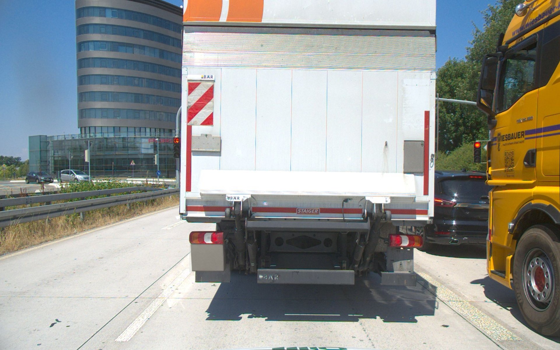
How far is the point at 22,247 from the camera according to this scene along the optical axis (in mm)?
9442

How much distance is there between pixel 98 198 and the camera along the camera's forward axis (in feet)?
52.2

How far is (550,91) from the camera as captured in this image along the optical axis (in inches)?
187

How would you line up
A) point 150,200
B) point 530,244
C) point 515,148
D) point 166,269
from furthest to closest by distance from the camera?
point 150,200, point 166,269, point 515,148, point 530,244

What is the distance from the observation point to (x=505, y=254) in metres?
5.83

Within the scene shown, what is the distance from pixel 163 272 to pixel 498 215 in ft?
15.8

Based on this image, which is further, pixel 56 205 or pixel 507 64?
pixel 56 205

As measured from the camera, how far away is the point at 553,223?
4.61 meters

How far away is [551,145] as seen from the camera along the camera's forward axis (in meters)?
4.68

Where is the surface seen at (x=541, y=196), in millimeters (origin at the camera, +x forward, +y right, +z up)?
(4806, 2622, -238)

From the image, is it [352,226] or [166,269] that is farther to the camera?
[166,269]

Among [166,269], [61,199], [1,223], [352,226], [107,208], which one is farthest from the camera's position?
[107,208]

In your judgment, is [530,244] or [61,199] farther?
[61,199]

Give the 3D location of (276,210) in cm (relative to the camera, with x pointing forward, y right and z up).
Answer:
(467, -8, -36)

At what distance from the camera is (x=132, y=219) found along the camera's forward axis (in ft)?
49.7

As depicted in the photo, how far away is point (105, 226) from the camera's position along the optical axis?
13.3 metres

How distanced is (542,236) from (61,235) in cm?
1020

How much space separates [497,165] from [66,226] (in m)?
9.72

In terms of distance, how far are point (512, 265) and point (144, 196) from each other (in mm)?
15725

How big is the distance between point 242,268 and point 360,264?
1264 mm

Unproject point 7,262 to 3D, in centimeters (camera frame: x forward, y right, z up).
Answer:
(793, -467, -145)

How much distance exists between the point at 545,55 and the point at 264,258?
3.54m

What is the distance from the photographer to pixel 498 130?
19.1 ft
